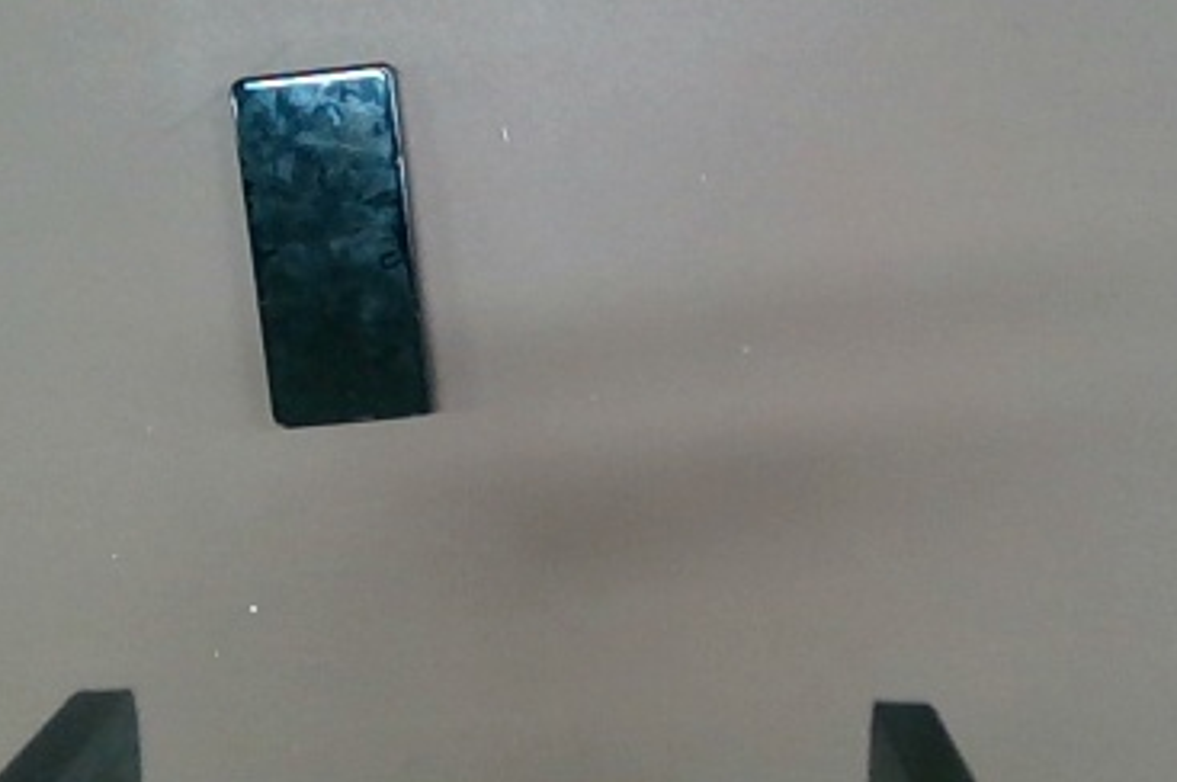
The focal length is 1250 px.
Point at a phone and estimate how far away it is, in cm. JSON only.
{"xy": [322, 142], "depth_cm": 54.5}
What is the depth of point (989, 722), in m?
0.59
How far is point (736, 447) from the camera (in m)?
0.57
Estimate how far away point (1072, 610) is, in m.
0.58
